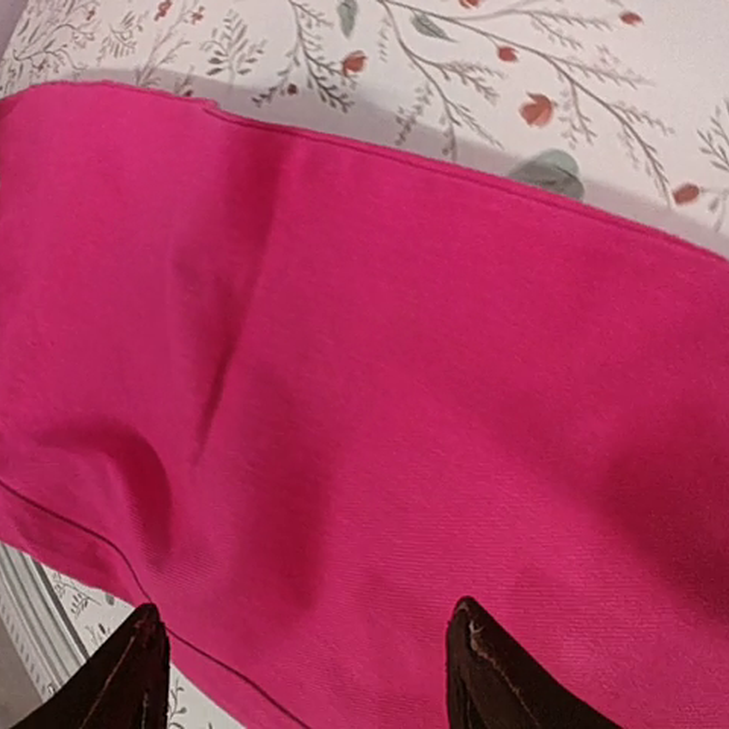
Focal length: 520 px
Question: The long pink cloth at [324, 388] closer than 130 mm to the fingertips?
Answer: Yes.

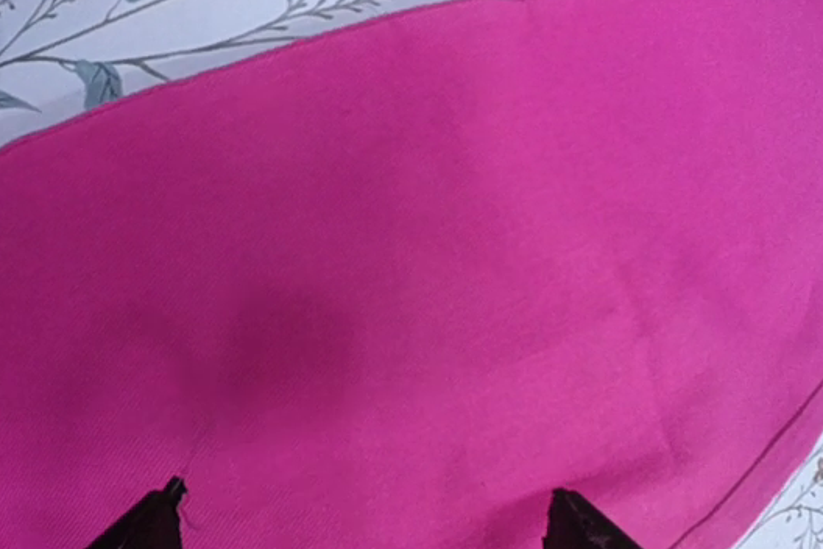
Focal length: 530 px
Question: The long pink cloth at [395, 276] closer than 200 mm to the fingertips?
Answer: Yes.

